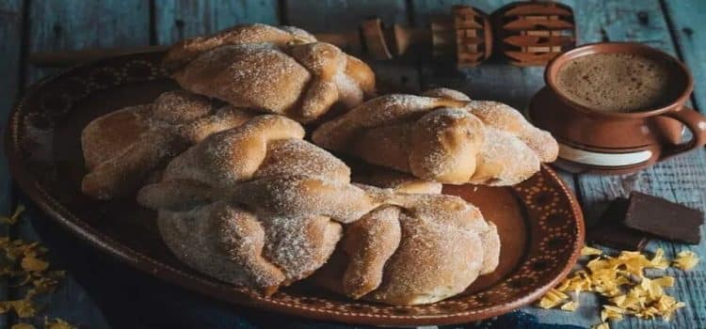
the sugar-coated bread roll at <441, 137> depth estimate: 74cm
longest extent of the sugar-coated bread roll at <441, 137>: 12cm
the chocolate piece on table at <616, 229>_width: 3cm
